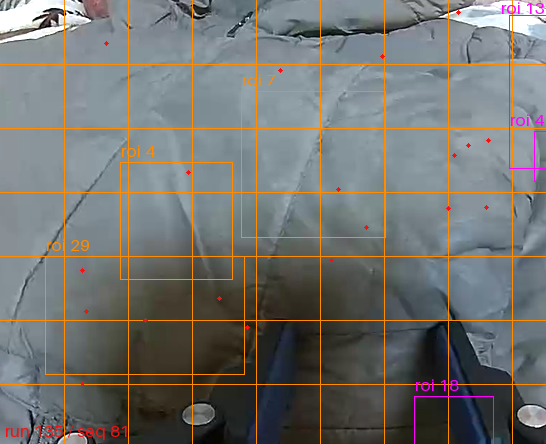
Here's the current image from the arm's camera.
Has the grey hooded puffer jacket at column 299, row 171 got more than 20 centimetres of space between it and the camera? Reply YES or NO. NO
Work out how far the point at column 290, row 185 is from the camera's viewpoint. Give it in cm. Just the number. 12.6
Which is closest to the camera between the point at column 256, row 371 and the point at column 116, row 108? point at column 256, row 371
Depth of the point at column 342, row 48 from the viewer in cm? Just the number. 23.2
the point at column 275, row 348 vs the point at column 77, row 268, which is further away point at column 77, row 268
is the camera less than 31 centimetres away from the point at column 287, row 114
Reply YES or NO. YES
